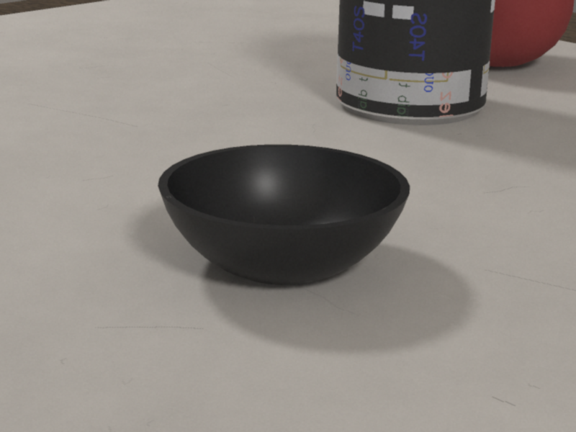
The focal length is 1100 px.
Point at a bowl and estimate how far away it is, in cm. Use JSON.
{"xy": [283, 200], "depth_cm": 38.9}
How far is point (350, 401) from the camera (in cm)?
28.3
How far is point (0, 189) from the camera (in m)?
0.426
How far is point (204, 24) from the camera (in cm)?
72.8
